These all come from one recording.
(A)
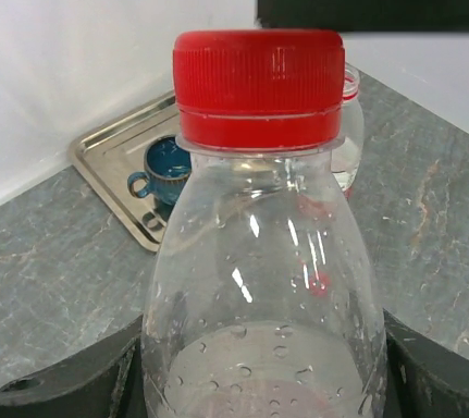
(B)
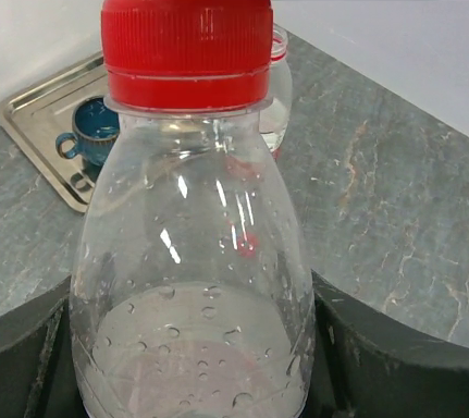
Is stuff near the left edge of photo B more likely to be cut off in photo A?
no
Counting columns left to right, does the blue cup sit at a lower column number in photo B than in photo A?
yes
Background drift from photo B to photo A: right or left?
right
